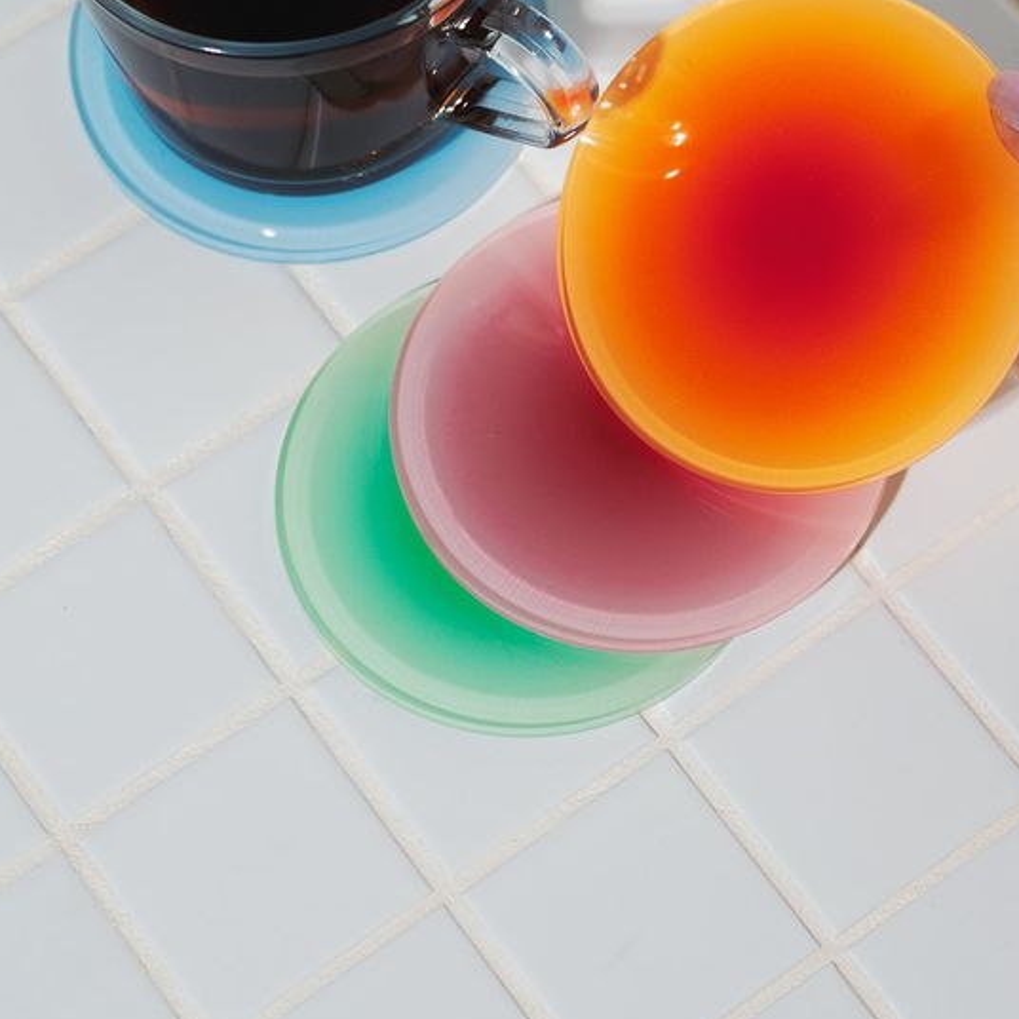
> Would you say the pink glass coaster located at (580, 480) lies more than 1 m from where the camera is?
nope
> In this picture, how far from the camera is the blue glass coaster located at (282, 211)? Use a full sentence.
Looking through the camera, the blue glass coaster located at (282, 211) is about 0.65 m away.
> The glass mug — depth? Use a full sentence.
The glass mug is at a depth of 0.58 m.
